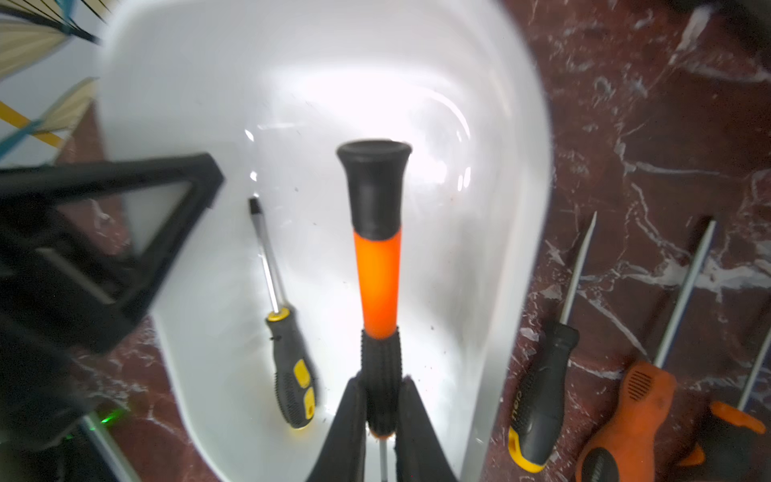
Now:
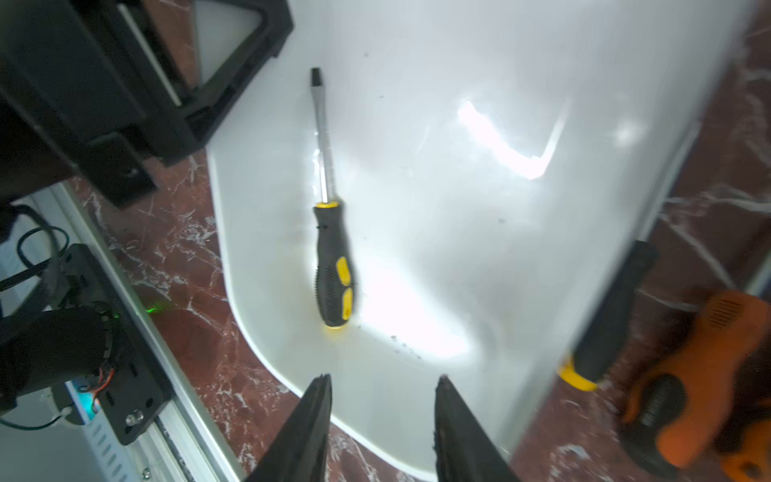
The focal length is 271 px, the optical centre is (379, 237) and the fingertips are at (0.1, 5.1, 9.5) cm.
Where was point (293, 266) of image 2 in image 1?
[254, 370]
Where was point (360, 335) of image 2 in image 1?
[326, 427]
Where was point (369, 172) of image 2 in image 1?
[315, 277]
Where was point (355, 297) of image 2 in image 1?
[317, 392]
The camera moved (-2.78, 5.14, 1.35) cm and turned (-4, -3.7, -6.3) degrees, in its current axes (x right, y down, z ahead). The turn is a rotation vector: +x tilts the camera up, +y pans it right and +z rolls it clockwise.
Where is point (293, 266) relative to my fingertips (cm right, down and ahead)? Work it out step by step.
In image 1: (254, 370)
Lens distortion: small, but non-square pixels can throw off triangulation
Depth ≈ 18.6 cm
Right of the camera ≈ -5.9 cm
Down from the camera ≈ 1.8 cm
From the fingertips = (right, down, depth) − fingertips = (-5.9, 1.8, 18.6) − (0.1, 5.1, 9.5) = (-6.0, -3.3, 9.1) cm
Would closing now pinch that exact spot? no
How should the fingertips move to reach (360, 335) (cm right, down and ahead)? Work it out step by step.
In image 1: (326, 427)
Lens distortion: small, but non-square pixels can throw off triangulation
Depth ≈ 19.2 cm
Right of the camera ≈ -1.3 cm
Down from the camera ≈ 6.4 cm
From the fingertips = (right, down, depth) − fingertips = (-1.3, 6.4, 19.2) − (0.1, 5.1, 9.5) = (-1.4, 1.3, 9.7) cm
Would closing now pinch that exact spot? no
